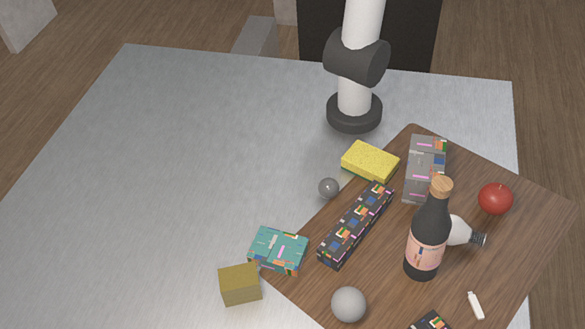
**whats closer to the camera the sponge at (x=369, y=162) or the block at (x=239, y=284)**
The block.

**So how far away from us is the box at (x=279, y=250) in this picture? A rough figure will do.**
0.87 meters.

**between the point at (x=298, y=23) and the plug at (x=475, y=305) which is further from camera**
The point at (x=298, y=23).

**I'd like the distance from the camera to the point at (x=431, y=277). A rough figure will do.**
0.84 meters.

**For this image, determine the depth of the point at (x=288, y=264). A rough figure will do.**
0.85 meters.

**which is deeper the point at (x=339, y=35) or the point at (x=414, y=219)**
The point at (x=339, y=35).

